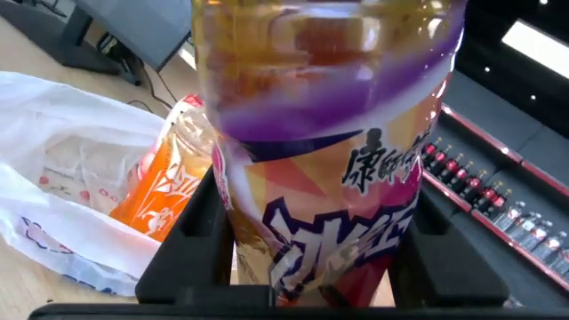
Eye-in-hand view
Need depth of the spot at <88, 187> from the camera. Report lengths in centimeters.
It's 37.8 centimeters away.
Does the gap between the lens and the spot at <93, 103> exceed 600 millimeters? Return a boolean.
False
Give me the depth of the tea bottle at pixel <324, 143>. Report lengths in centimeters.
Roughly 6.2 centimeters.
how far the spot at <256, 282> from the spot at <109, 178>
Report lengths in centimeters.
About 40.3 centimeters, straight-line.
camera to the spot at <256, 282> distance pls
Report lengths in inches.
About 3.7 inches.
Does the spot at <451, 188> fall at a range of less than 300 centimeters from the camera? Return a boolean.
True
